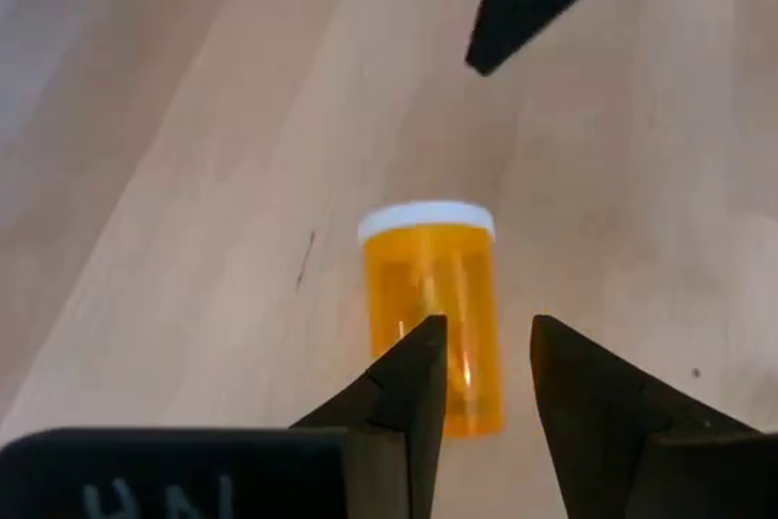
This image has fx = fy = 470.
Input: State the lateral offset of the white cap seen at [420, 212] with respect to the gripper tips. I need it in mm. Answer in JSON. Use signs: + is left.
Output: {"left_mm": 17}
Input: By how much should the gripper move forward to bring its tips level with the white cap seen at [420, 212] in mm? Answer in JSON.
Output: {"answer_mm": 42}
